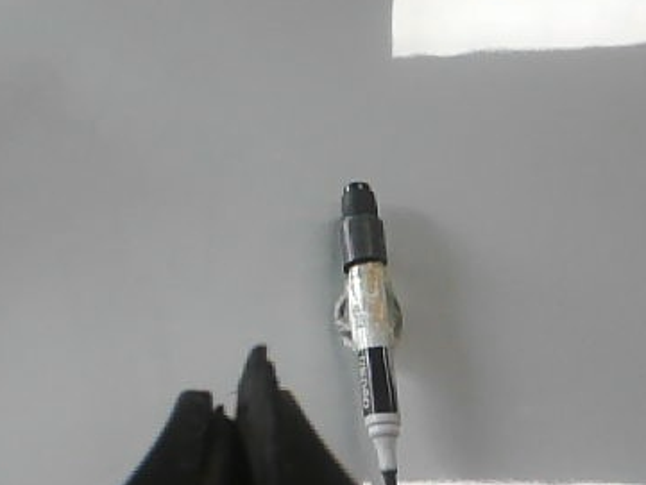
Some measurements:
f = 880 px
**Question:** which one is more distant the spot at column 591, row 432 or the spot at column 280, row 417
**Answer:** The spot at column 591, row 432.

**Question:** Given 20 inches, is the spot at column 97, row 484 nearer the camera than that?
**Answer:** Yes.

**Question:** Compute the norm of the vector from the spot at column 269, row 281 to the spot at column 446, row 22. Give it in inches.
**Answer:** 6.6 inches.

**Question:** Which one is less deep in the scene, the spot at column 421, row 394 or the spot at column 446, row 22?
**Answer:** The spot at column 421, row 394.

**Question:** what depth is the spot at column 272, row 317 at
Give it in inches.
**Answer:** 16.1 inches.

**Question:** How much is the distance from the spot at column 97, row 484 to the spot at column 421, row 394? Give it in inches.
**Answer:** 5.9 inches.

